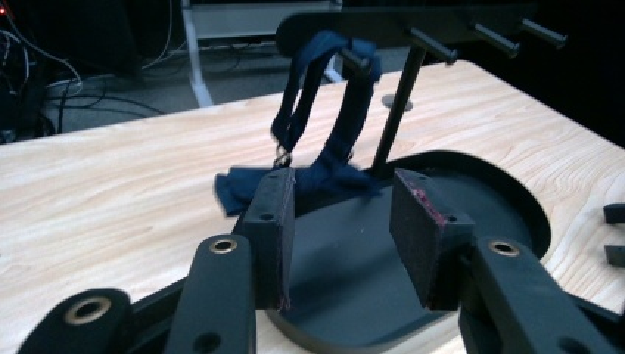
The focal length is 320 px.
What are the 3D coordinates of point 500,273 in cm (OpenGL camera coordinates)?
(3.6, -1.8, -6.1)

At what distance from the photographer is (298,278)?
273mm

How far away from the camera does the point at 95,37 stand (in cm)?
134.8

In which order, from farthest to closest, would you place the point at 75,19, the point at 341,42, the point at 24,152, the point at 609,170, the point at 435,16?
the point at 75,19 > the point at 609,170 > the point at 24,152 > the point at 435,16 > the point at 341,42

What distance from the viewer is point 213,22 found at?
1452mm

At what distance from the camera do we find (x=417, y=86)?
0.541 meters

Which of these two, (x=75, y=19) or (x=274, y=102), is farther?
(x=75, y=19)

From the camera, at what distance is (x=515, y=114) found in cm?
50.7

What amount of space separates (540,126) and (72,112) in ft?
5.522

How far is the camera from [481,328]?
0.216ft

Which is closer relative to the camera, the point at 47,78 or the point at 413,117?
the point at 413,117

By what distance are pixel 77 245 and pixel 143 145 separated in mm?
137

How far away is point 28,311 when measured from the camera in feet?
0.771

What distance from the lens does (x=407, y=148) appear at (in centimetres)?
41.7

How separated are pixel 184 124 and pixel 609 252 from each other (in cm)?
48.3

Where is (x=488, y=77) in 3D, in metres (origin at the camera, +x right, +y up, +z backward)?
(0.327, 0.186, -0.591)

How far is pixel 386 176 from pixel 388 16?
0.653 feet
